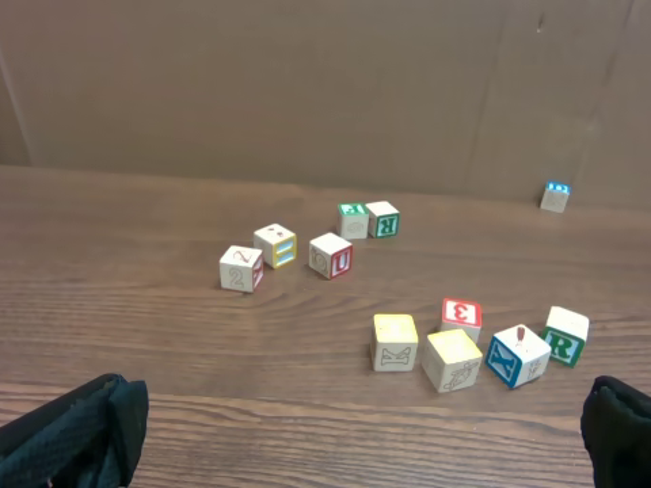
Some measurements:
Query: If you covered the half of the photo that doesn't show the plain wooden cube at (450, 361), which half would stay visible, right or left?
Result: right
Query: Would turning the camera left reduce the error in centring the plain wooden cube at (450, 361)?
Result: no
